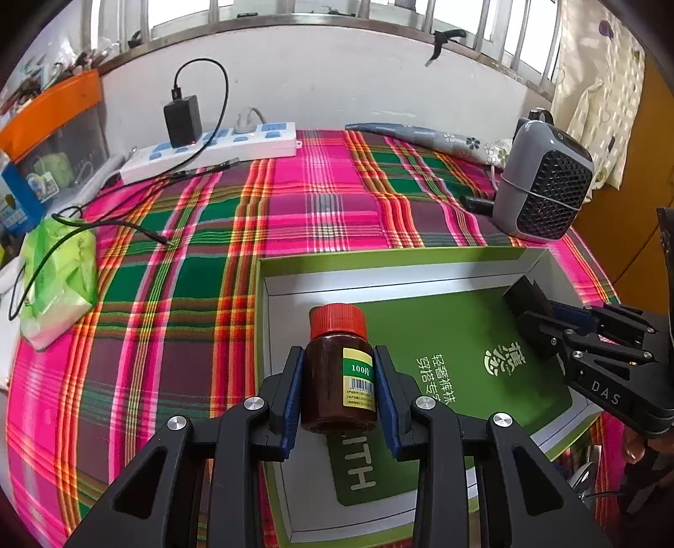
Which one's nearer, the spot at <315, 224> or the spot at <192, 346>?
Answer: spot at <192, 346>
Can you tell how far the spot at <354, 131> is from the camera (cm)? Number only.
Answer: 37
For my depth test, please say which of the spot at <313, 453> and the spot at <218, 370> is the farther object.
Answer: spot at <218, 370>
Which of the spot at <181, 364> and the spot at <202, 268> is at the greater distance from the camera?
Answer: spot at <202, 268>
